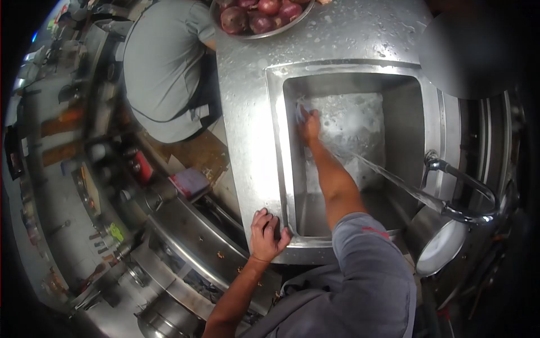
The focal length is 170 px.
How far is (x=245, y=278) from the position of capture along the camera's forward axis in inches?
15.39

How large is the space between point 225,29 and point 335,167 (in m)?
0.402

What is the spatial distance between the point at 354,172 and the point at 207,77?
2.276ft

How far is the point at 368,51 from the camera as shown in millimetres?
271

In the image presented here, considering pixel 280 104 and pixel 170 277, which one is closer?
pixel 280 104

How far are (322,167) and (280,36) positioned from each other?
0.353m

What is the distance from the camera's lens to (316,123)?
0.569 m

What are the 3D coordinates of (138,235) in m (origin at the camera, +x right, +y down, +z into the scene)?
(-0.882, 0.464, 0.886)

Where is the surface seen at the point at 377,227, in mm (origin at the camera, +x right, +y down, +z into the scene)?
(189, 101, 238)

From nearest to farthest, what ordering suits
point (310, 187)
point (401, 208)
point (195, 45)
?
point (401, 208)
point (195, 45)
point (310, 187)

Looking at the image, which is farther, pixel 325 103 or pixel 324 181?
pixel 325 103

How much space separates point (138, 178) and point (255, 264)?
5.451ft

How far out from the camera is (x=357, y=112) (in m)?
0.578

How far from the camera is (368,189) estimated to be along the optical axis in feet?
2.049

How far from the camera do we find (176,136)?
0.576 m

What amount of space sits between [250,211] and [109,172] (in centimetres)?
188.9

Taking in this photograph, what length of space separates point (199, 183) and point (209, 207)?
0.264m

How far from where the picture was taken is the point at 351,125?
0.603 meters

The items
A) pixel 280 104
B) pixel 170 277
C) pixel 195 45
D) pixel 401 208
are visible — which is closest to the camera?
pixel 280 104

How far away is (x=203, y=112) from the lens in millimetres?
598

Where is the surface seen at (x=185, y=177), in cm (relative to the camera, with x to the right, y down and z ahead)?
(-68.0, 7.9, 133.5)

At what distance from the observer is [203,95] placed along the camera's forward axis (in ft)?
1.872

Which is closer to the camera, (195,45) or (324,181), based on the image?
(324,181)
